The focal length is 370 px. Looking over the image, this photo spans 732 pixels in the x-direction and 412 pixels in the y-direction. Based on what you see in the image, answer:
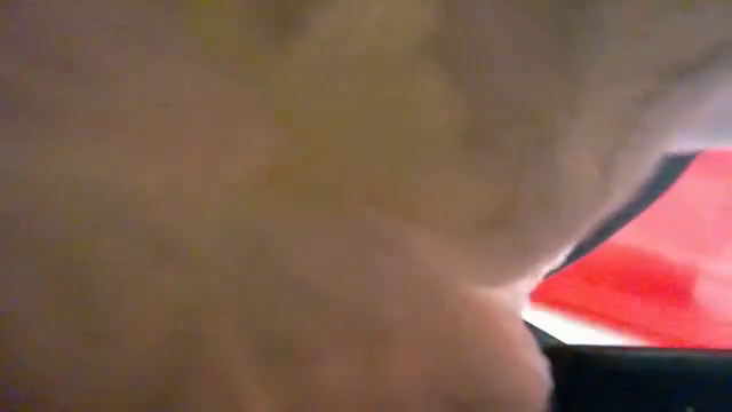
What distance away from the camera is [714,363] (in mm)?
34

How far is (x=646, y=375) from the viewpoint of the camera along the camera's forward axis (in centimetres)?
3.5

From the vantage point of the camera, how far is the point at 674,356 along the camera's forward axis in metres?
0.036

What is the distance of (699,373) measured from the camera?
35 millimetres

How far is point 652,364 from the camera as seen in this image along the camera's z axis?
36 mm
